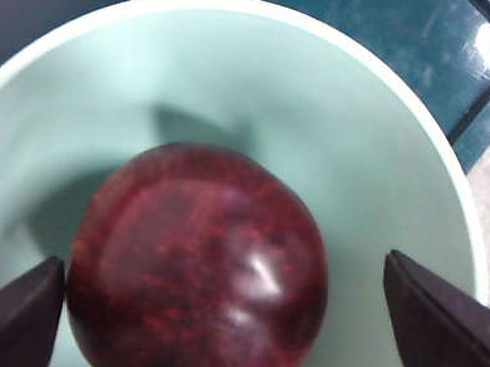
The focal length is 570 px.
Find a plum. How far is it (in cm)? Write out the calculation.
Pixel: (224, 262)
Endpoints: (79, 229), (321, 324)
Size in pixels = sqrt((321 - 79)^2 + (324 - 229)^2) = 260 px
Actual size ≈ 5.5 cm
Depth = focal length * actual size / size in pixels = 570 * 5.5 / 260 = 12.1 cm
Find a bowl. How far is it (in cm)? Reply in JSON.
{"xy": [381, 120], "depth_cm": 13.7}
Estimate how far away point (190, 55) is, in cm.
14.5
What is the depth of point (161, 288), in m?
0.109
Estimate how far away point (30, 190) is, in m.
0.152
